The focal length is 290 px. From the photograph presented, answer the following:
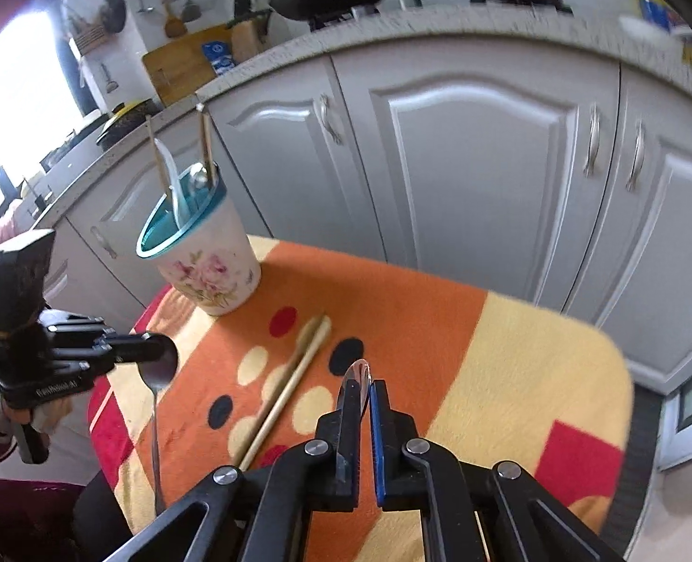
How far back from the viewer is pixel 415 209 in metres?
0.57

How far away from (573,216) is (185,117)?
2.944 feet

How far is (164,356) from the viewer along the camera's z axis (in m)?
0.19

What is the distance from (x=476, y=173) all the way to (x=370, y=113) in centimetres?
20.8

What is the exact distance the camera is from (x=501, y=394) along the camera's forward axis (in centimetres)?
17.7

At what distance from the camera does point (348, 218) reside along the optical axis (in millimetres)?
708

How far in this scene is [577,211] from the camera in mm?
345

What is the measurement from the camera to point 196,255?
25.2 cm

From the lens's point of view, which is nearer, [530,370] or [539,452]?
[539,452]

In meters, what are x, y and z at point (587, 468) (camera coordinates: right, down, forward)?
(0.166, 0.122, 0.115)

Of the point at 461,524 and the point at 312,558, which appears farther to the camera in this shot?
the point at 312,558

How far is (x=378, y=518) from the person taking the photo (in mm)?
142

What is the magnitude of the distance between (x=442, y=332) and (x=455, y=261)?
16.51 inches

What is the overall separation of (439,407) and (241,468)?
16.3 centimetres

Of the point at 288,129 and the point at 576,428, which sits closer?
the point at 576,428

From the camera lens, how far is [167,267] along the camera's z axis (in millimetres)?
247

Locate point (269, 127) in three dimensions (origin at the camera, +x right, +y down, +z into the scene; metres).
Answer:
(-0.181, -0.367, 0.604)

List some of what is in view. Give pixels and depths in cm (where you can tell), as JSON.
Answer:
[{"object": "counter", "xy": [481, 25]}, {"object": "cup", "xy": [209, 268], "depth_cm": 26.9}]
